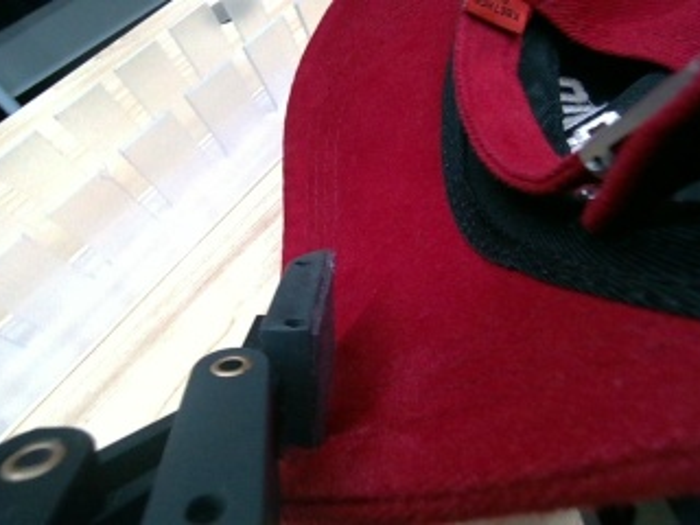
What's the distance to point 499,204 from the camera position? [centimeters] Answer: 15.2cm
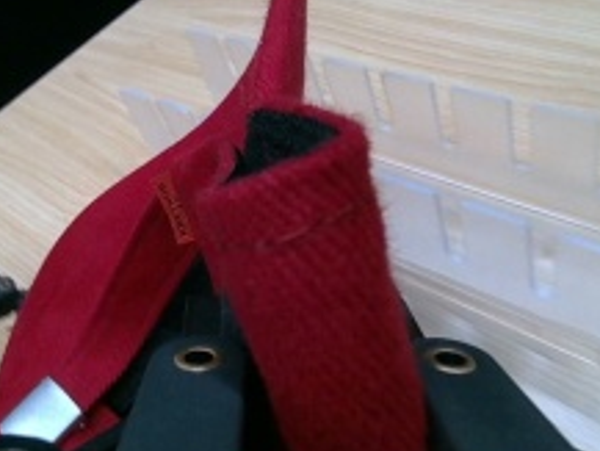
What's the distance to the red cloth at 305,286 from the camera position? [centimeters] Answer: 6.4cm
